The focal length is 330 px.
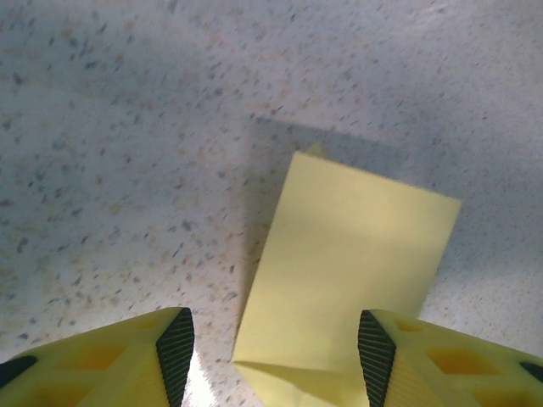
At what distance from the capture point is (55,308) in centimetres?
11.0

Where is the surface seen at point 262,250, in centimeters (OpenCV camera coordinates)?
(-0.4, 2.3, 15.7)

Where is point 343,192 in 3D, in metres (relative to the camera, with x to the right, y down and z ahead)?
(0.032, -0.004, 0.146)

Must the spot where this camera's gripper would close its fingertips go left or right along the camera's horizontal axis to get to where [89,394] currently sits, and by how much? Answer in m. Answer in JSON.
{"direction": "left", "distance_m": 0.031}

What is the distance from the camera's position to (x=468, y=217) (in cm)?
27.8

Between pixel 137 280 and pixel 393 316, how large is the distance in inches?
3.61

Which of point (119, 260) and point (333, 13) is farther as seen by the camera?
point (333, 13)

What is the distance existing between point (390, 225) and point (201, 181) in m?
0.086

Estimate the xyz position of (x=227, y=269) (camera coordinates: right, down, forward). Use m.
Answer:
(-0.019, 0.029, 0.147)

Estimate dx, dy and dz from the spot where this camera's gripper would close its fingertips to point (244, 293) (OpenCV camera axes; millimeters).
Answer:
(-14, 8, 59)

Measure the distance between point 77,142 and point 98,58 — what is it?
0.031m

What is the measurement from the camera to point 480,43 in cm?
28.0

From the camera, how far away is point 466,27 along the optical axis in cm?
26.5

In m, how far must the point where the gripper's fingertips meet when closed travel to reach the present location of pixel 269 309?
0.058

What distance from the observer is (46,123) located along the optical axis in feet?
0.350

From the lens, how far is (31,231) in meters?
0.105

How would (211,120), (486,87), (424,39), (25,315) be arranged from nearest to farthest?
(25,315) < (211,120) < (424,39) < (486,87)

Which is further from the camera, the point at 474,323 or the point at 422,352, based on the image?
the point at 474,323

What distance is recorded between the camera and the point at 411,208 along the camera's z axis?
5.87 inches

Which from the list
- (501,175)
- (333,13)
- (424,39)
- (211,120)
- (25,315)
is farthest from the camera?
(501,175)

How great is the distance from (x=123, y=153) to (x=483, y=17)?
319 millimetres

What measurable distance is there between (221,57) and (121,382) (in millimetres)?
127

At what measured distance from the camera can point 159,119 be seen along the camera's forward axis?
5.01 inches

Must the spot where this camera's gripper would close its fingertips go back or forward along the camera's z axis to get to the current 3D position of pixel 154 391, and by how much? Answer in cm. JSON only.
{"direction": "back", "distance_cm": 2.6}

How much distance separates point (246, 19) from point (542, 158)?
399 mm

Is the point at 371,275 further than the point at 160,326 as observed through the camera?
Yes

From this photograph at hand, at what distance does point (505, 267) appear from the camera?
32.7 centimetres
